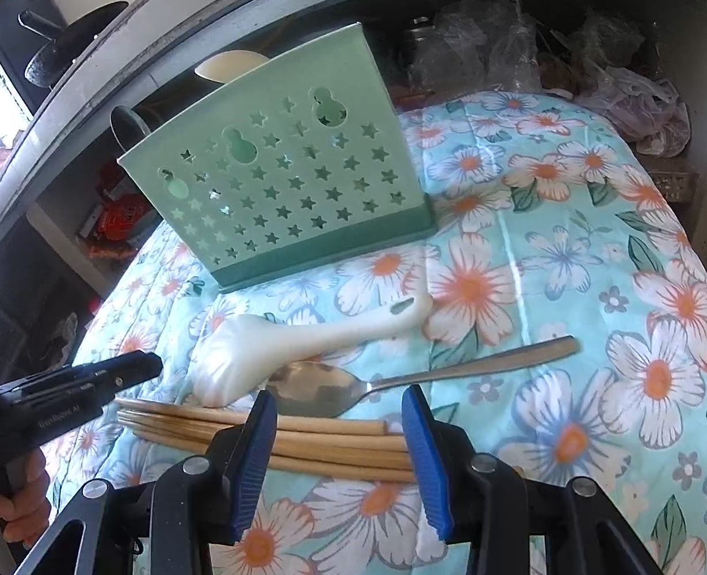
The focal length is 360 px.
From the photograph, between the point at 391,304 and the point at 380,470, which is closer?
the point at 380,470

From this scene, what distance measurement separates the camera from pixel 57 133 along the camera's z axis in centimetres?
38.4

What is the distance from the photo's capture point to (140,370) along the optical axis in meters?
0.20

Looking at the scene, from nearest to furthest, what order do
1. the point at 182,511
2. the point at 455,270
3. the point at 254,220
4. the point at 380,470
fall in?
the point at 182,511, the point at 380,470, the point at 455,270, the point at 254,220

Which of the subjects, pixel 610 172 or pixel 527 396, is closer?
pixel 527 396

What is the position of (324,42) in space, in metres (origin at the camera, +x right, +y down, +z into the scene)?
(-0.013, -0.125, 0.149)

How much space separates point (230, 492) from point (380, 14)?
845 mm

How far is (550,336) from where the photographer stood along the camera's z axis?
0.517 ft

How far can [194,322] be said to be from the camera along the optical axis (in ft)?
0.87

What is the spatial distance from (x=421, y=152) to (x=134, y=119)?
0.812ft

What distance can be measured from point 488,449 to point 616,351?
0.271ft

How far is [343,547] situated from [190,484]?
0.09 meters

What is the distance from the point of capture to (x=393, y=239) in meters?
0.23

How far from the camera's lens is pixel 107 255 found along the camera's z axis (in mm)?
765

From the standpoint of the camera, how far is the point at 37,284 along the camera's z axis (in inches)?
41.83

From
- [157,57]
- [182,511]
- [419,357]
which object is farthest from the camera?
[157,57]

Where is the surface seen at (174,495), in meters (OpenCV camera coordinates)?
(-0.038, 0.044, 0.059)

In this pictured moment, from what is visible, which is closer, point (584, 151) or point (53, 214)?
point (584, 151)

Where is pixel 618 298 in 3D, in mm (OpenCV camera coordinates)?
(146, 3, 154)

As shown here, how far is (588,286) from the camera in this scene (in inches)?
6.51

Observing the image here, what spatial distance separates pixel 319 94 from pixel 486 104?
259 millimetres

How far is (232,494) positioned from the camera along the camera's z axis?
0.07 metres

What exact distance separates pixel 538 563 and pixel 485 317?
12.3 cm
